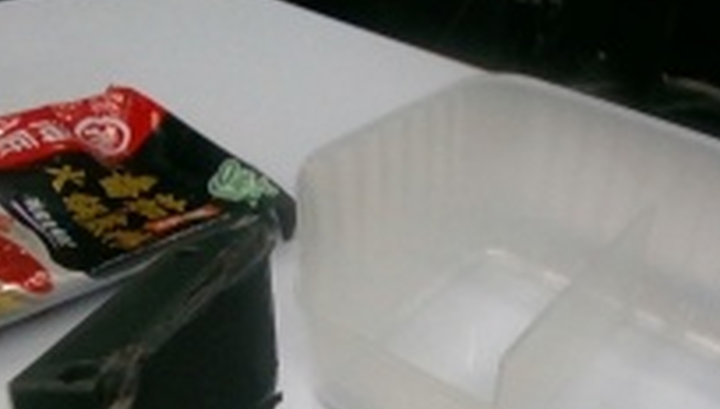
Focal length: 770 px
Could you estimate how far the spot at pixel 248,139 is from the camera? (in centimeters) 47.4 centimeters
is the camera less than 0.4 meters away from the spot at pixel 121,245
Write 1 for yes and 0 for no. 1
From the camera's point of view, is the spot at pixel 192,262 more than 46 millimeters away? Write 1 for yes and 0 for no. 1
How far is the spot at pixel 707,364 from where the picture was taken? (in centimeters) 30.9 centimeters
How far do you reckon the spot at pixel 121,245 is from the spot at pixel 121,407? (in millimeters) 286 millimeters
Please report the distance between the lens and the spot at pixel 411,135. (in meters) 0.304 meters
